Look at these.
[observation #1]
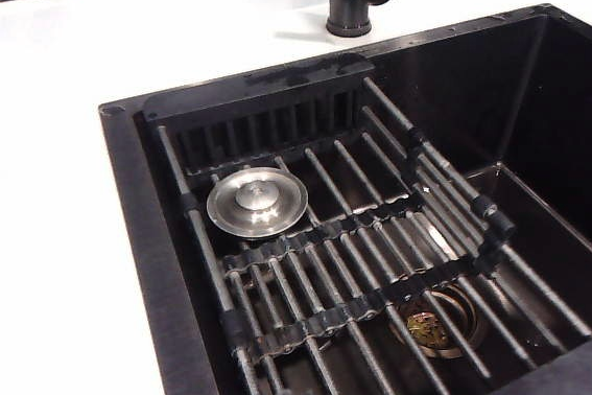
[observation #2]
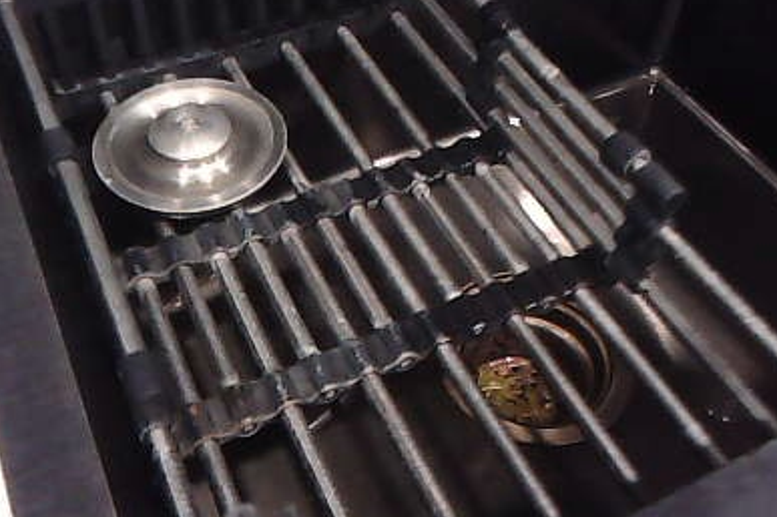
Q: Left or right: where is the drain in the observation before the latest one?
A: right
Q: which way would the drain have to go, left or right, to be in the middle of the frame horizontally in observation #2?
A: left
